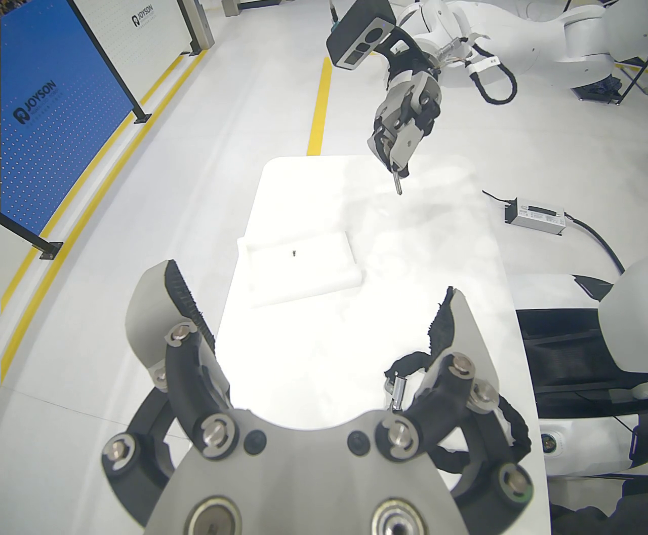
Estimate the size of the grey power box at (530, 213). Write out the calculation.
Actual size ≈ 29.3 cm
Endpoints: (505, 208), (565, 222)
Size in the image = √((565 - 505)² + (222 - 208)²) = 62 px
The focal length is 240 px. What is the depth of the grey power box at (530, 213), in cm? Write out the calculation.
Distance from the camera = focal length · actual size / size in the image = 240 · 29.3 / 62 = 113.4 cm
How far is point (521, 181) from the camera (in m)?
1.41
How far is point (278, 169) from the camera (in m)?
0.73
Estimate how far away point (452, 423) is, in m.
0.07
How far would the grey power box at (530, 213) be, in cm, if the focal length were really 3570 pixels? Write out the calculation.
Distance from the camera = focal length · actual size / size in the image = 3570 · 29.3 / 62 = 1687.1 cm
